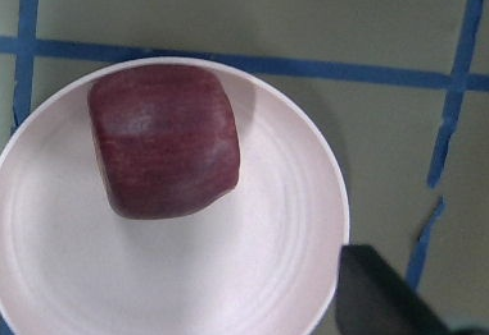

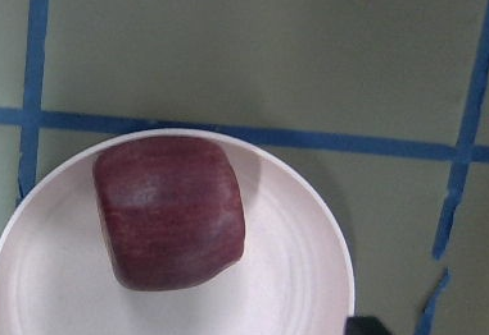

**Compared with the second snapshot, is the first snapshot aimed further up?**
no

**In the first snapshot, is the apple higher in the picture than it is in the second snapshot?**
yes

